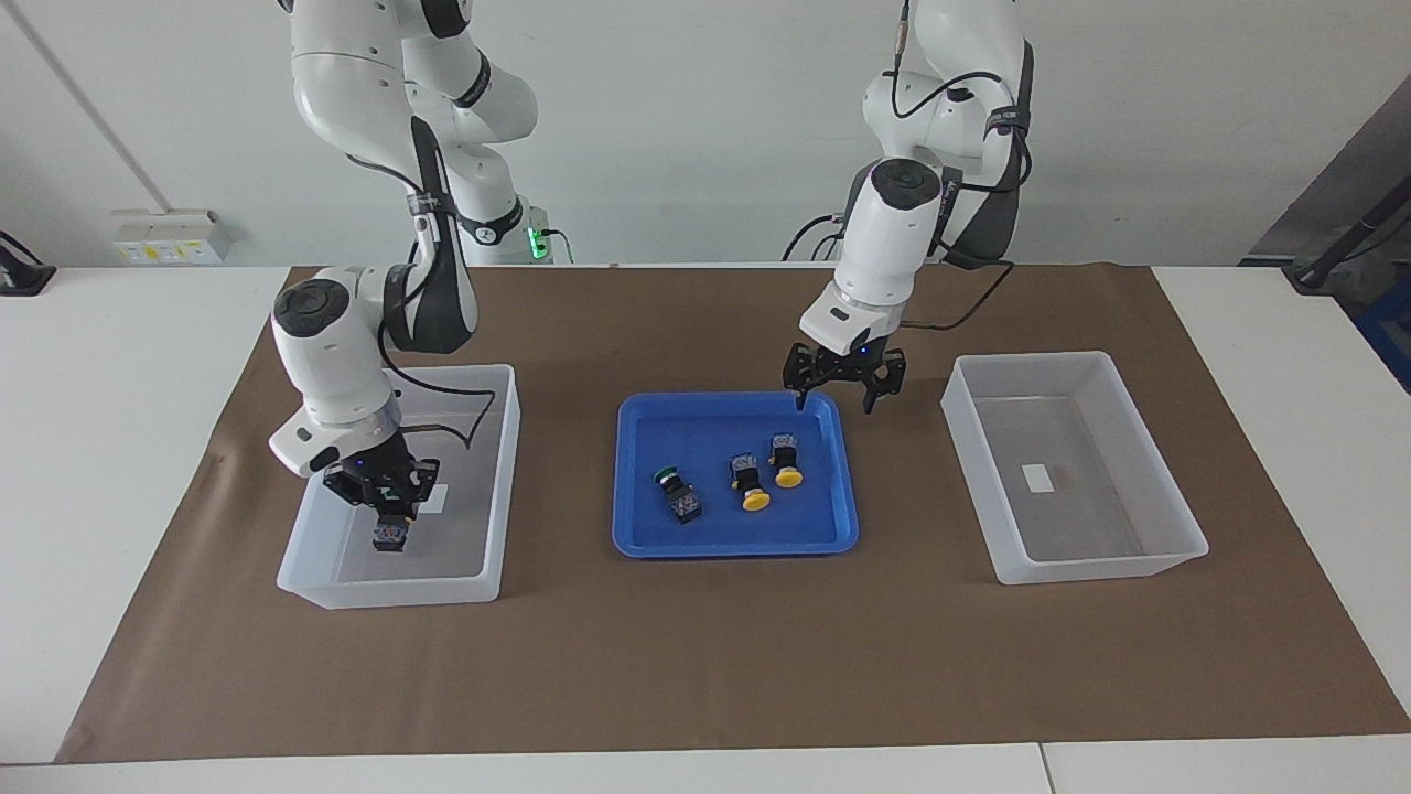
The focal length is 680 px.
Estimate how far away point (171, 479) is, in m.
0.968
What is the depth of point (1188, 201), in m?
1.983
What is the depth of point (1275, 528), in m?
0.968
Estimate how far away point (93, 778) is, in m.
0.755
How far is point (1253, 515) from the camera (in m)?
0.979
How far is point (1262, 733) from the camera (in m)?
0.811
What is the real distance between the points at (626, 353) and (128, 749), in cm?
78.8
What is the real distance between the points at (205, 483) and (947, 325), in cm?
117.5
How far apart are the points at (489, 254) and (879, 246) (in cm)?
88.8
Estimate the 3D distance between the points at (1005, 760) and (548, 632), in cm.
56.3
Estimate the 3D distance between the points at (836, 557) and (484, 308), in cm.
72.1
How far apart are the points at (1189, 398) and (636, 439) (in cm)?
89.4
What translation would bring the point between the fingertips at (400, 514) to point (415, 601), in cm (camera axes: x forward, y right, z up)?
-3.9, 3.6, -10.5
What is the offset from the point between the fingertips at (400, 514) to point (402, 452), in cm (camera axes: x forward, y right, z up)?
-9.9, 4.7, 9.1
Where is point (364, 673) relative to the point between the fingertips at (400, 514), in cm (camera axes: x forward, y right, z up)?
-8.5, -0.6, -17.8
